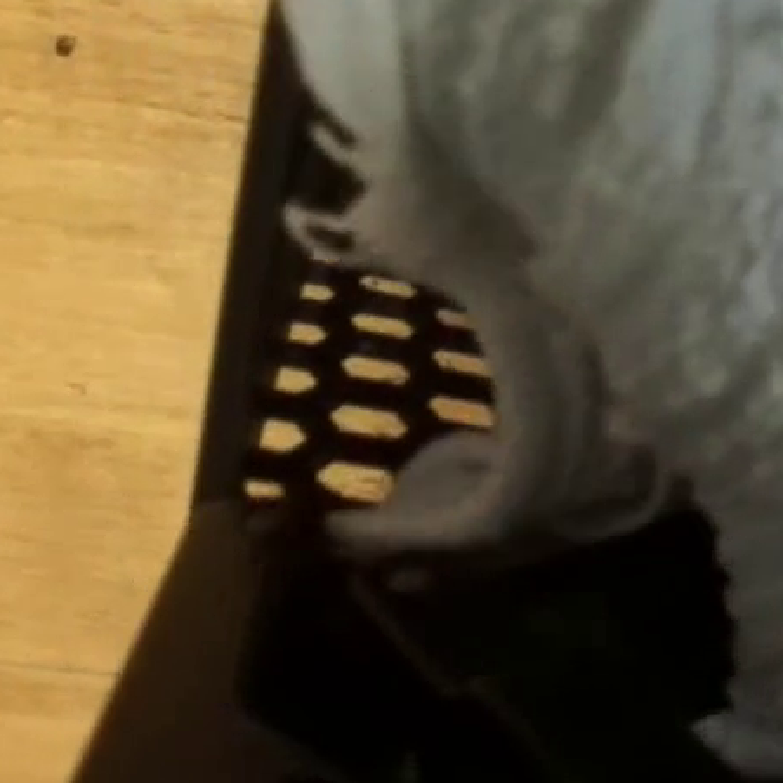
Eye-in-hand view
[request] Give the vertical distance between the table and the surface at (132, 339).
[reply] 0.0 inches.
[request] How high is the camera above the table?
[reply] 10.7 inches.
